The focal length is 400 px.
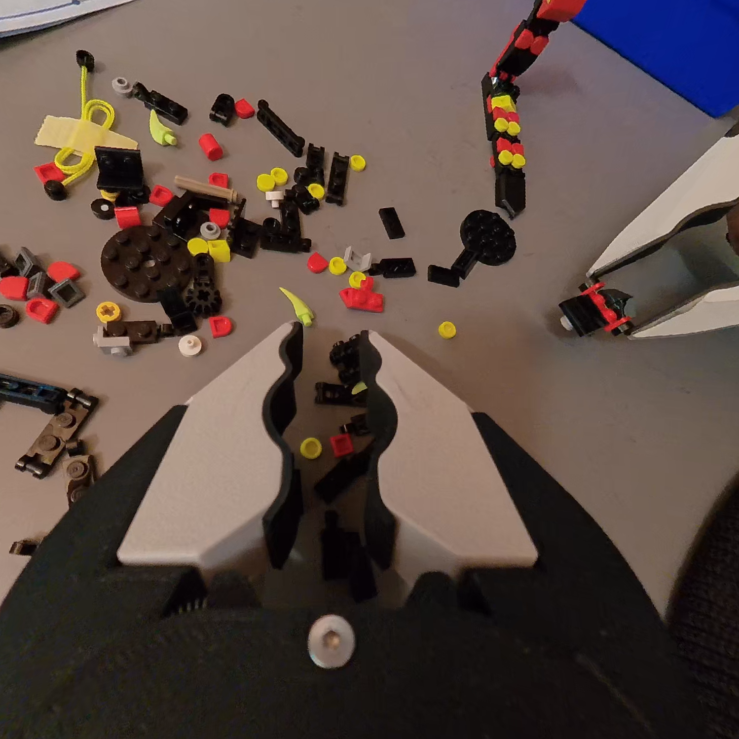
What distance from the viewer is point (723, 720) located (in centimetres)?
14.7

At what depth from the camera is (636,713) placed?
5.0 cm

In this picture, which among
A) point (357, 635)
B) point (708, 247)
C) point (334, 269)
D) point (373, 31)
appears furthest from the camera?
point (708, 247)

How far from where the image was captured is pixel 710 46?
0.310 meters

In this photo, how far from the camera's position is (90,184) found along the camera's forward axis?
149 millimetres

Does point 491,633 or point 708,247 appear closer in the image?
point 491,633

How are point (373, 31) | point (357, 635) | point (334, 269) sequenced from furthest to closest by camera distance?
point (373, 31)
point (334, 269)
point (357, 635)

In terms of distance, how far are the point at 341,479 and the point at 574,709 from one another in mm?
106

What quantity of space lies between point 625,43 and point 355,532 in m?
0.406

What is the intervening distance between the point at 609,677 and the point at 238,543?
0.178ft

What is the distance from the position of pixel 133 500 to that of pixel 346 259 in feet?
0.437

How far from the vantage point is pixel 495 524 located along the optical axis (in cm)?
7.1

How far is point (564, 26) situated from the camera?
0.314 m

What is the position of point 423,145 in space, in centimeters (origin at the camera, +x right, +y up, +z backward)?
(2.8, 12.4, -22.4)

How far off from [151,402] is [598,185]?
0.289 metres

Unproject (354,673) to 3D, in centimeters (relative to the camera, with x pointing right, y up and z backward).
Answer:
(-0.2, -3.7, -4.8)

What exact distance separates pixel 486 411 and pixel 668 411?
115 mm

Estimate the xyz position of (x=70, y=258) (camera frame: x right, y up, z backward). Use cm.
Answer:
(-11.2, 4.1, -13.9)

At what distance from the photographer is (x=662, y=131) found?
1.036 feet

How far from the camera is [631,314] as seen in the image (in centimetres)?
18.5

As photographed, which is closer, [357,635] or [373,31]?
[357,635]

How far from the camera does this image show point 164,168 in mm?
163
